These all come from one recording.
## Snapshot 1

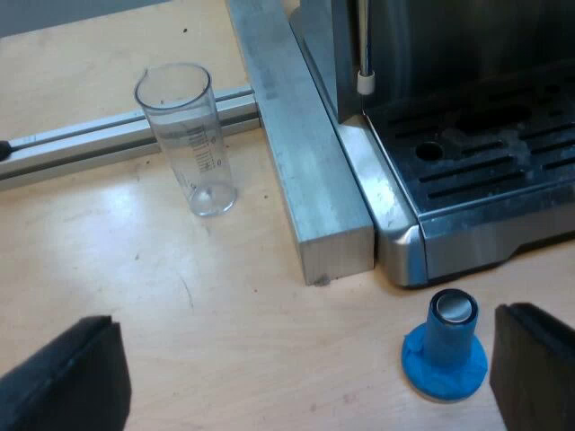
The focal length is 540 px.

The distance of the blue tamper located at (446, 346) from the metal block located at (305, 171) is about 16.2 centimetres.
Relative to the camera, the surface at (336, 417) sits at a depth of 33.2 centimetres.
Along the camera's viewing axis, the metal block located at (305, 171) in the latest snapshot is 39.6 centimetres out.
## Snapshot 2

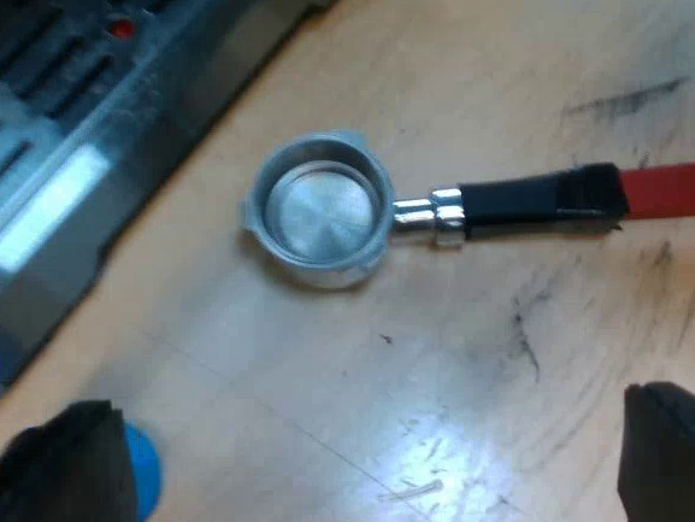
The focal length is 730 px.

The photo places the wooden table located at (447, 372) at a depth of 31.5 centimetres.
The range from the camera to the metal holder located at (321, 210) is 31.6 centimetres.
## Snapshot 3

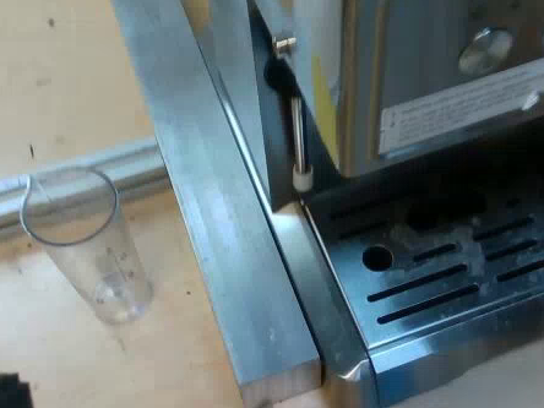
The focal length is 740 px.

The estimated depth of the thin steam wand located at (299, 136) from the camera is 42.3 centimetres.
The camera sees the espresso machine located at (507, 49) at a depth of 25.0 centimetres.
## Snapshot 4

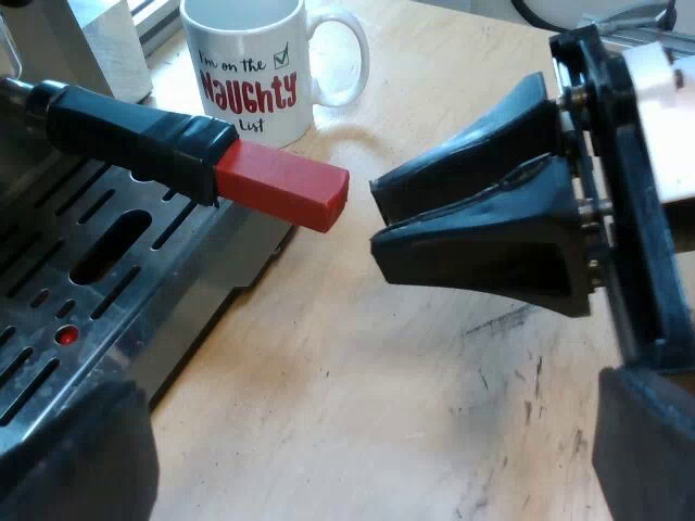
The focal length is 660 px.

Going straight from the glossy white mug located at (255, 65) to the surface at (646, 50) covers 28.5 centimetres.
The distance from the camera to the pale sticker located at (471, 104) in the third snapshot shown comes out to 26.9 centimetres.
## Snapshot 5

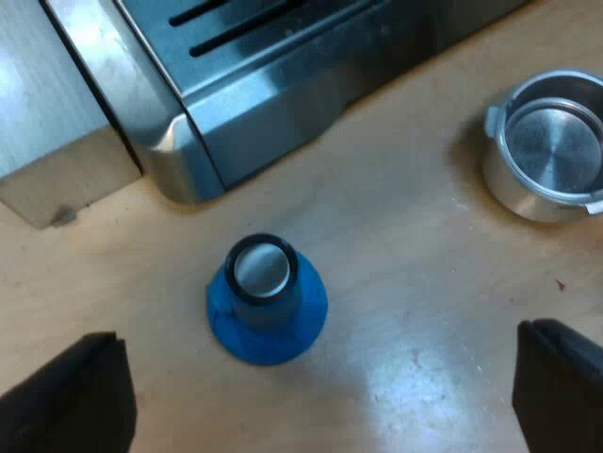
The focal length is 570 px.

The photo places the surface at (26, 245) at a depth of 25.3 centimetres.
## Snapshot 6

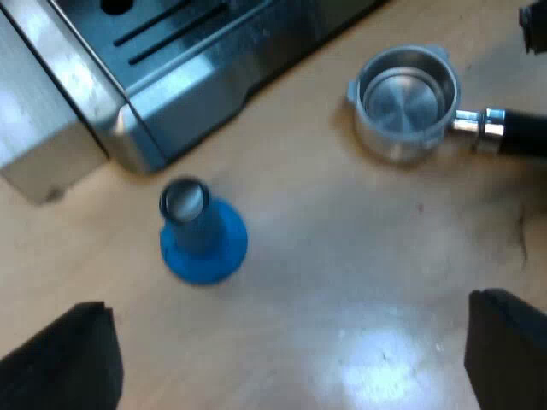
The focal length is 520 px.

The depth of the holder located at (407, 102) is 31.6 centimetres.
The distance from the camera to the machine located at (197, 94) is 29.2 centimetres.
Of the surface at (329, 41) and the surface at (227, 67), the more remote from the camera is the surface at (329, 41).
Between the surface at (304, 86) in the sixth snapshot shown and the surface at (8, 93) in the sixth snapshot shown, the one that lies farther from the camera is the surface at (304, 86) in the sixth snapshot shown.
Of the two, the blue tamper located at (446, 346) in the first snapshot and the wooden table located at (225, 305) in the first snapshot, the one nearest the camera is the blue tamper.
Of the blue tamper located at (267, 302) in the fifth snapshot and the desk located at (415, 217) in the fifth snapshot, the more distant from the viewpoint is the desk.
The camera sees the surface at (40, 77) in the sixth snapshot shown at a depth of 29.0 centimetres.
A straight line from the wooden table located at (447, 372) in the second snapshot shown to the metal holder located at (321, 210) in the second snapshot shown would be 8.9 centimetres long.
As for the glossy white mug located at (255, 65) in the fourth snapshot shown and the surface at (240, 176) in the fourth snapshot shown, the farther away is the glossy white mug located at (255, 65) in the fourth snapshot shown.
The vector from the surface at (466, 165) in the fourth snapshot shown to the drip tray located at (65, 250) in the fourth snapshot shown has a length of 22.1 centimetres.
